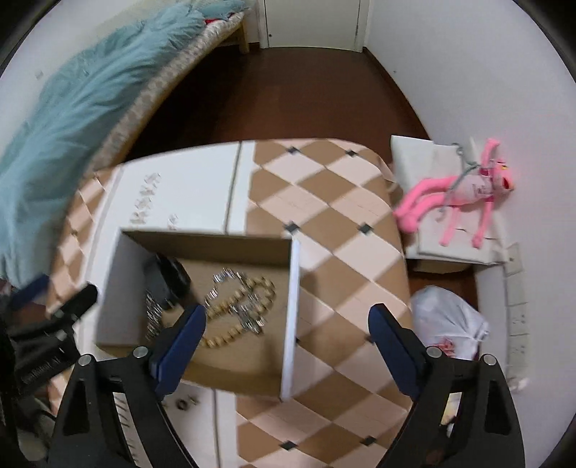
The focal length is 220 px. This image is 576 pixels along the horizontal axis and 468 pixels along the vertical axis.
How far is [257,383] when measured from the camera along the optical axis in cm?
15.7

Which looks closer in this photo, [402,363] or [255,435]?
[402,363]

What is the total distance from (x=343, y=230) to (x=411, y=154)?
21.68 inches

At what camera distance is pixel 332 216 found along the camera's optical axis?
24.9cm

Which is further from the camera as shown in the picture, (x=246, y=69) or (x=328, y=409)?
(x=246, y=69)

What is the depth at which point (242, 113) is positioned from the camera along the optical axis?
3.255 feet

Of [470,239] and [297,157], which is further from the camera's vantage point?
[470,239]

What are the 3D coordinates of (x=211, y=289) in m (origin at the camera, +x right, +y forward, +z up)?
(-0.079, 0.220, -0.047)

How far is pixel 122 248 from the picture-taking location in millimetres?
178

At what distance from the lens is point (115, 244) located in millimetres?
168

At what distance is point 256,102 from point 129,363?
1280 mm

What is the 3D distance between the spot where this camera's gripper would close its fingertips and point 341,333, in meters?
0.103

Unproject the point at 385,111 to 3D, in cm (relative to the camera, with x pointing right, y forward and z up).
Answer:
(55.5, 99.3, 74.8)

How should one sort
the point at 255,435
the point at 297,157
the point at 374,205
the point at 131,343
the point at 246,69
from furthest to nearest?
1. the point at 246,69
2. the point at 297,157
3. the point at 374,205
4. the point at 131,343
5. the point at 255,435

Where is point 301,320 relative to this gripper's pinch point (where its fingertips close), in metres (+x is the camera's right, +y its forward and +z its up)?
(0.014, 0.079, -0.038)

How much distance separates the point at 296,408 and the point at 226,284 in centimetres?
14.7

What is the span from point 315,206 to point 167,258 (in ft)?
0.588

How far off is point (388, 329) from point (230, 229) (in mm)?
205

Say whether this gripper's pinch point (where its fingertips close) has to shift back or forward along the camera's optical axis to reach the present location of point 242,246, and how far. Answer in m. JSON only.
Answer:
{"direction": "forward", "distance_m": 0.056}

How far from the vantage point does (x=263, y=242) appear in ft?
0.569

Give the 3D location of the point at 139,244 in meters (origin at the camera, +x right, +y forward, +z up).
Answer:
(-0.159, 0.203, 0.000)

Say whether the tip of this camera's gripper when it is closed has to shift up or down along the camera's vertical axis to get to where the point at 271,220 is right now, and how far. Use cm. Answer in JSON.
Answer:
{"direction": "up", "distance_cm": 6.5}

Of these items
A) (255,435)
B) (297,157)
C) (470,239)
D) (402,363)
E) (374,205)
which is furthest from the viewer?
(470,239)

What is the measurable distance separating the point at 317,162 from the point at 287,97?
1039 millimetres

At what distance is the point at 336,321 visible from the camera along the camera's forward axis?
206 mm

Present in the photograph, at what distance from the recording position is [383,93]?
107.2cm

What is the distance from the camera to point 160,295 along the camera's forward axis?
16.6 cm
